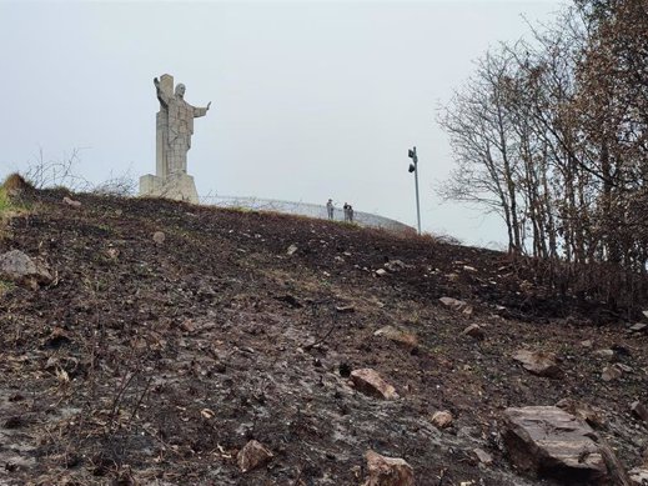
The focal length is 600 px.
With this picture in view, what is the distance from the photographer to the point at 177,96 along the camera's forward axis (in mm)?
16541

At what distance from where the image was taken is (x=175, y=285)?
5357 mm

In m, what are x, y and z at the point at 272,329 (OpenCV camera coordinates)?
(-0.41, 0.69, 4.77)

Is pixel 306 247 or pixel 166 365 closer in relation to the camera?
pixel 166 365

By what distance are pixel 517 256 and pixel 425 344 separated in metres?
5.50

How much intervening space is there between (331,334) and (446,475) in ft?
6.50

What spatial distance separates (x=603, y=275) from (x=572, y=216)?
1.30 metres

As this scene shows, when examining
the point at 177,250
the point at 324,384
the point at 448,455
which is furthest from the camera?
the point at 177,250

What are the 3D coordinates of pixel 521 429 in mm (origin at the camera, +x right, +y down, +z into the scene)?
(1121, 1061, 3481)

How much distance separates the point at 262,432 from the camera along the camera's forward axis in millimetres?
3067

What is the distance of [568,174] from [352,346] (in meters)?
4.77

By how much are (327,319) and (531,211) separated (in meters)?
5.20

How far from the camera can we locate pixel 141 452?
8.88ft

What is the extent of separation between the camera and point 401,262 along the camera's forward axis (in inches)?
357

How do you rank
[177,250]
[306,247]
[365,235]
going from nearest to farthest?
[177,250]
[306,247]
[365,235]

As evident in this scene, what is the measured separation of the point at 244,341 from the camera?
14.3 feet

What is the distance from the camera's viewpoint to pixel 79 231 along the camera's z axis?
6.46 meters

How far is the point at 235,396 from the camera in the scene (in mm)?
3390

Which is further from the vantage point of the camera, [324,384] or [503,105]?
[503,105]

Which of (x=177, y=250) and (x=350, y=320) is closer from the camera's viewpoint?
(x=350, y=320)

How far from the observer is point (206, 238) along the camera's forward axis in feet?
27.4

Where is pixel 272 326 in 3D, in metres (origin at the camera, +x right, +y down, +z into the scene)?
(-0.42, 0.68, 4.84)

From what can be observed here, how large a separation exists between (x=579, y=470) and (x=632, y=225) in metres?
4.06
